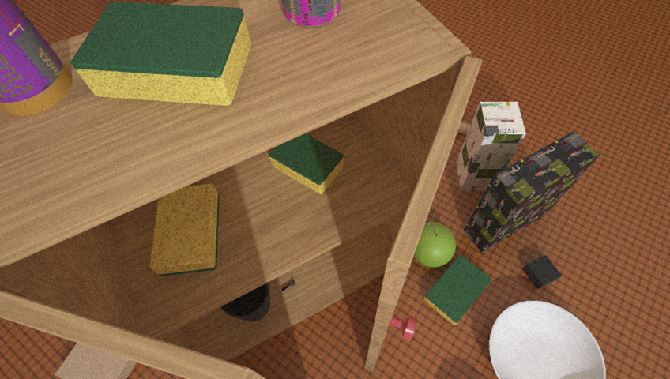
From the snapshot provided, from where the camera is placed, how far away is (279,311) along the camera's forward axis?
72.5 centimetres

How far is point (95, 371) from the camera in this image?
665 mm

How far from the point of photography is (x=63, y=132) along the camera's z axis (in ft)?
1.020

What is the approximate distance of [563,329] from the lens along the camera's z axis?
2.244 ft

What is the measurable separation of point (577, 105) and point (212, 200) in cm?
87.6

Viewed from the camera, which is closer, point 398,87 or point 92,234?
point 398,87

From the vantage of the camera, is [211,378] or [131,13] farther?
[131,13]

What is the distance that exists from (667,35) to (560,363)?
3.108 feet

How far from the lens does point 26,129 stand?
12.35 inches

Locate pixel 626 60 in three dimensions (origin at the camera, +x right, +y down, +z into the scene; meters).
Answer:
(0.740, -0.327, 1.029)

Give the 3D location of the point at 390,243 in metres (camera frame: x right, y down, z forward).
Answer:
(0.104, 0.101, 0.755)

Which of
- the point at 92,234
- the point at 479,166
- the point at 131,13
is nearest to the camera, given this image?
the point at 131,13

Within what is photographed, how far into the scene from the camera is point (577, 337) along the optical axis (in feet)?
2.200

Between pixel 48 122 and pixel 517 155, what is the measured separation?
84.9cm

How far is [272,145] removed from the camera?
0.308 m

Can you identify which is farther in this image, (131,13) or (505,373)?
(505,373)

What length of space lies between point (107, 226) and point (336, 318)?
1.316ft

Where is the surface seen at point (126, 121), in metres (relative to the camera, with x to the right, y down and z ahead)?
(-0.161, -0.052, 0.314)

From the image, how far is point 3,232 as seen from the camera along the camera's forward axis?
268 millimetres

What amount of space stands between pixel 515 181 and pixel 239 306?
0.510 m

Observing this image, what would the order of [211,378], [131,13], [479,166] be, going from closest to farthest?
[211,378]
[131,13]
[479,166]

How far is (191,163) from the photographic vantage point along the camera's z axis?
291 mm

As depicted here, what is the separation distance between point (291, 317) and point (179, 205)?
1.012 feet
